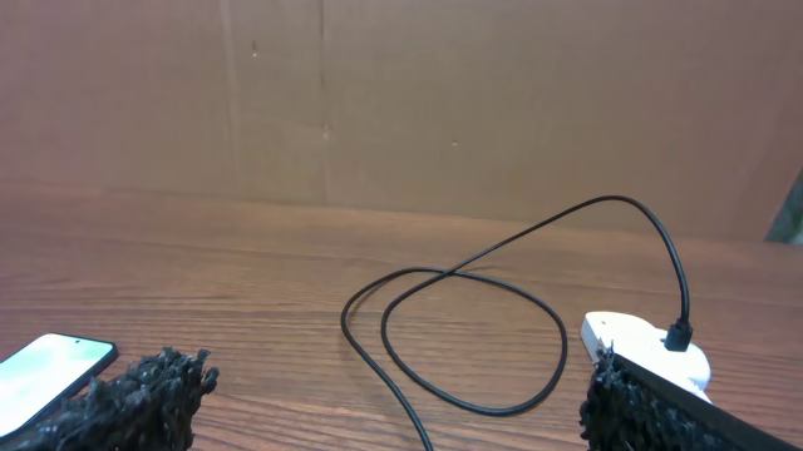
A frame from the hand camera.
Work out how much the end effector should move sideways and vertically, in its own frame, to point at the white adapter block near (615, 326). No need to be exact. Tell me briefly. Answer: Move 8 in right and 6 in down.
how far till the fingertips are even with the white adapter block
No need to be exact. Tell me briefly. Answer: 9 in forward.
